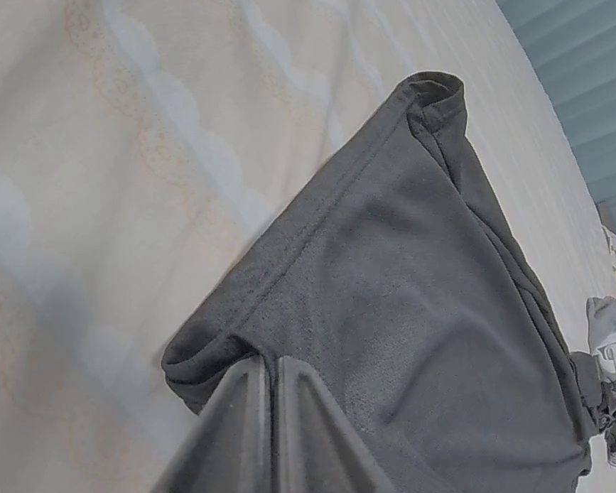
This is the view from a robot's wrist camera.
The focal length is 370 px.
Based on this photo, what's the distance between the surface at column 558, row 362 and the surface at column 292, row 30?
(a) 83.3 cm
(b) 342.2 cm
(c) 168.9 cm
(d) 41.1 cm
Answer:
d
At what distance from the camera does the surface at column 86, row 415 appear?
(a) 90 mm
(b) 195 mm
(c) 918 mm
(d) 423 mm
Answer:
a
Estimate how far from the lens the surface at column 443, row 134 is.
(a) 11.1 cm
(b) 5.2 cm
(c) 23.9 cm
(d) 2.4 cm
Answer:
c
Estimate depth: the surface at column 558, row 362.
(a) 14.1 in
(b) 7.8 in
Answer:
a
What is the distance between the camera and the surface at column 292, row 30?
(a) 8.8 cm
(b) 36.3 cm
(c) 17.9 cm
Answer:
c
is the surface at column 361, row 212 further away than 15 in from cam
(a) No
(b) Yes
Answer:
a
